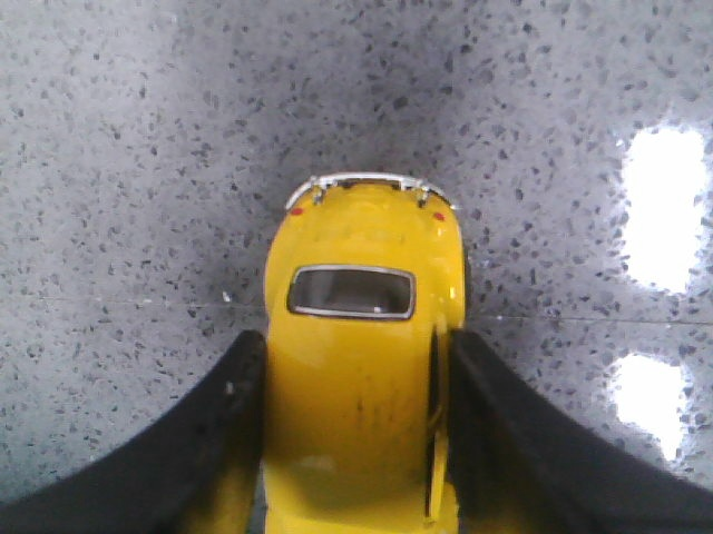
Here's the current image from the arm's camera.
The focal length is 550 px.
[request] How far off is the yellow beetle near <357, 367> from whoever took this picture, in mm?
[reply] 95 millimetres.
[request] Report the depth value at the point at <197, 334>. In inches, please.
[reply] 6.1 inches.
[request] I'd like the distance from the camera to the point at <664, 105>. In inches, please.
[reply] 4.7 inches.
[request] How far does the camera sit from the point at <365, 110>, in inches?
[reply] 5.3 inches.
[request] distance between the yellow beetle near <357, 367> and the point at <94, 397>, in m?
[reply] 0.111 metres.
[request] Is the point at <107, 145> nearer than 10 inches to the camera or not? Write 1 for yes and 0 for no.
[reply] 1
